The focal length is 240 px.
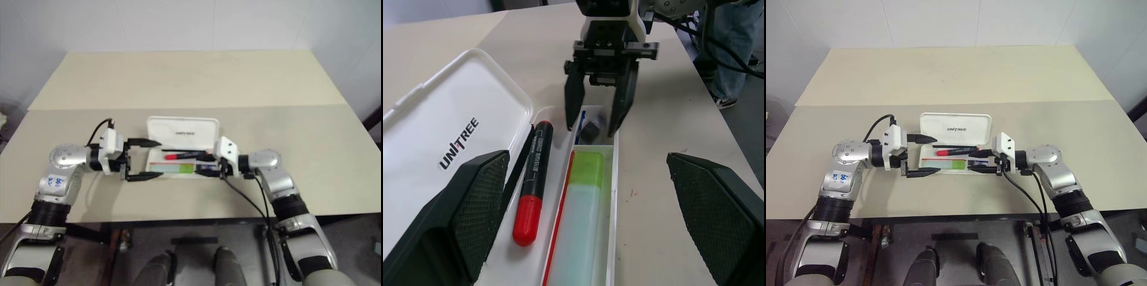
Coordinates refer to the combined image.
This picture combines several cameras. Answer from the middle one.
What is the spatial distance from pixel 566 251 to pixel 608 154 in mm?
83

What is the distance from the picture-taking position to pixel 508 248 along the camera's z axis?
0.158 m

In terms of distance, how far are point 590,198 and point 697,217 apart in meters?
0.100

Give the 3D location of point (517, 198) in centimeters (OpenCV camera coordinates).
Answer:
(-4.3, 4.2, 18.1)

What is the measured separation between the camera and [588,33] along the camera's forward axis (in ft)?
0.695

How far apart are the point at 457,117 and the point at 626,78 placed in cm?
13.8

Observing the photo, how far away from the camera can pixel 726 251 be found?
6.5 centimetres

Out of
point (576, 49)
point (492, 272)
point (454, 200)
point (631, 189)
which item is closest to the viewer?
point (454, 200)

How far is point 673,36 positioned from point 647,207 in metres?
0.302

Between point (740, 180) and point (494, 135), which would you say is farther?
point (494, 135)

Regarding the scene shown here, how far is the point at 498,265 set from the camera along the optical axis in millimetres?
149

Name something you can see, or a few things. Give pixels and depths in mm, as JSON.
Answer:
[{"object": "green-ended marker", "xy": [582, 208], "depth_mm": 169}, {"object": "red marker", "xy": [533, 182], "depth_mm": 174}]

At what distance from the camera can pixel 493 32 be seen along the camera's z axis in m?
0.499

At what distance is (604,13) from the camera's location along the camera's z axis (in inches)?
8.00

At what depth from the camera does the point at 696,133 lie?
211mm

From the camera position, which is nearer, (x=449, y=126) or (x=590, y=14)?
(x=449, y=126)

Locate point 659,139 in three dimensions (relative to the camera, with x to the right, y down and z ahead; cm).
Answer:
(7.9, -0.4, 21.1)

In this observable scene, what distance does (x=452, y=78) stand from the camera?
185 mm
